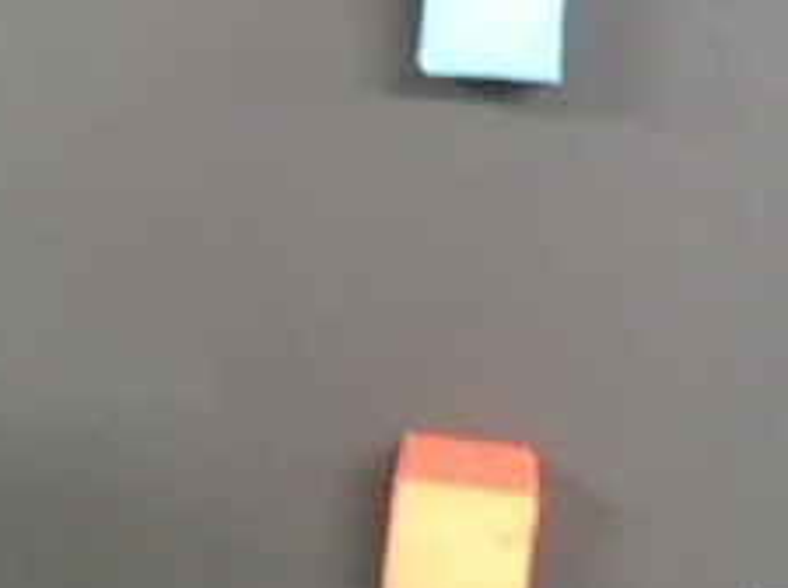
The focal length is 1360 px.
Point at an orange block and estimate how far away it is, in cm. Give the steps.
Position in the image: (464, 495)
Opposite edges: (392, 526), (534, 542)
Size in pixels = sqrt((534 - 392)**2 + (542 - 526)**2) = 143 px
Real size ~ 6.1 cm
Distance from the camera = focal length * real size / size in pixels = 1360 * 6.1 / 143 = 58.0 cm
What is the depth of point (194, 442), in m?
0.644
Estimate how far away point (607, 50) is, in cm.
61.2
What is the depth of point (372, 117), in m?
0.622
